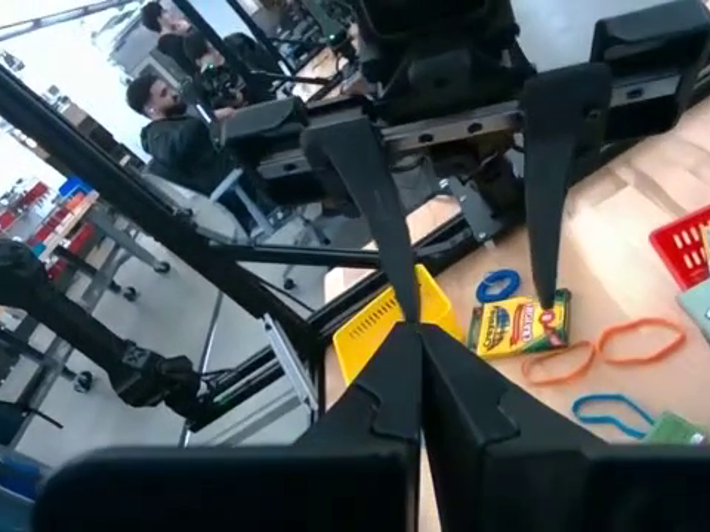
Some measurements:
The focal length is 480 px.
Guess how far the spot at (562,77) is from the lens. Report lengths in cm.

Depth: 15.9 cm.

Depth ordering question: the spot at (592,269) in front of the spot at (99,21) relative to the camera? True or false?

True.

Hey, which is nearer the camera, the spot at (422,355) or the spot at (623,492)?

That's the spot at (623,492).

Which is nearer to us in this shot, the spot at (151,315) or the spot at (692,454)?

the spot at (692,454)

